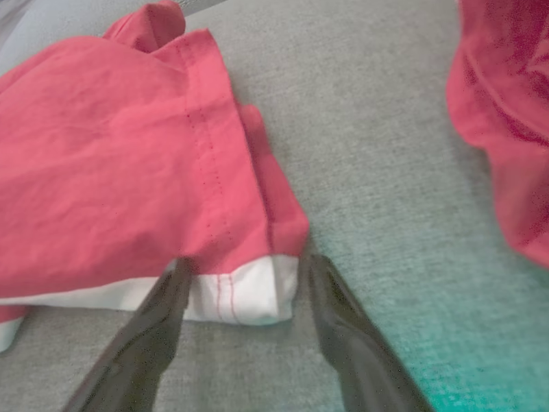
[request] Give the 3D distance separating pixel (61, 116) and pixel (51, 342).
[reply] Approx. 8.9 cm
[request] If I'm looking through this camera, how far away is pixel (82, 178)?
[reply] Approx. 11.2 cm
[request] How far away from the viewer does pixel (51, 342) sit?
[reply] Approx. 10.3 cm
